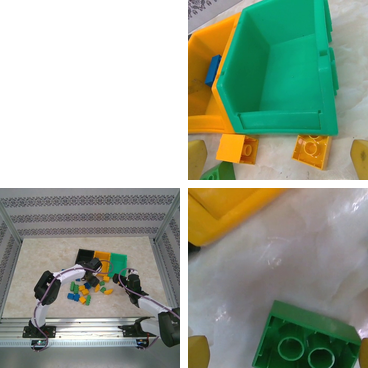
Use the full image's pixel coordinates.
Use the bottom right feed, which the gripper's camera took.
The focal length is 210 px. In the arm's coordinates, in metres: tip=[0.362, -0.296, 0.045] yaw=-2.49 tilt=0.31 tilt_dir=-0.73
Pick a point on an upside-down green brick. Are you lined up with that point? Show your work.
Upside-down green brick: at (307, 346)
Going straight down, the gripper lands at: (285, 338)
Offset right in the picture: about 0.012 m
Offset up in the picture: about -0.008 m
Picture right, in the arm's axes = (cos(yaw), sin(yaw)) = (cos(-2.49), sin(-2.49)) = (-0.795, -0.606)
Picture up, in the arm's axes = (-sin(yaw), cos(yaw)) = (0.606, -0.795)
Move = offset right * picture right + offset up * picture up = 0.012 * (-0.795, -0.606) + (-0.008) * (0.606, -0.795) = (-0.014, -0.001) m
Goal = tip + move = (0.362, -0.296) + (-0.014, -0.001) = (0.348, -0.297) m
Length of the move = sqrt((-0.014)^2 + (-0.001)^2) = 0.014 m
Lined up (within 0.02 m)? 0.014 < 0.02, so yes
